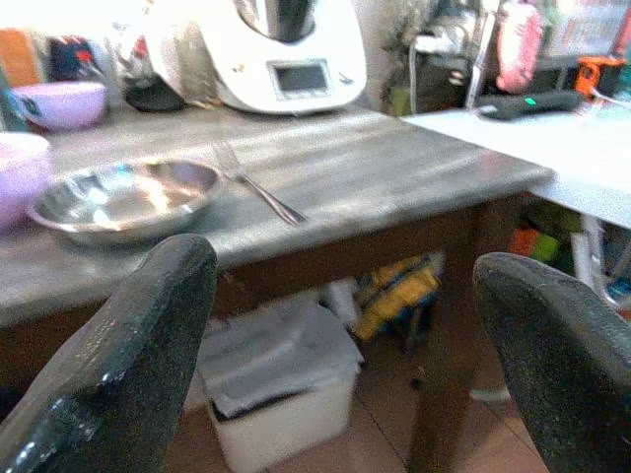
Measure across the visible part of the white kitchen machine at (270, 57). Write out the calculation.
Physical size ~ 28.3 cm
Opposite edges: (211, 57), (364, 57)
Apparent size = 364 - 211 = 153 px
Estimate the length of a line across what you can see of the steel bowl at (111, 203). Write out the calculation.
Physical size ~ 14.8 cm
Opposite edges: (27, 208), (214, 199)
Apparent size = sqrt((214 - 27)**2 + (208 - 199)**2) = 187 px
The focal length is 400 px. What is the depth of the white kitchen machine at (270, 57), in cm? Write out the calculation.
Distance = focal length * physical size / apparent size = 400 * 28.3 / 153 = 74.0 cm
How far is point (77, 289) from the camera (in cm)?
28.0
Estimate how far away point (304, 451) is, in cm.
90.2
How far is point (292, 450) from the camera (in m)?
0.900
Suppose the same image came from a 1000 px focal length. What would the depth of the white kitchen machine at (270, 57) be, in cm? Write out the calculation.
Distance = focal length * physical size / apparent size = 1000 * 28.3 / 153 = 185.0 cm
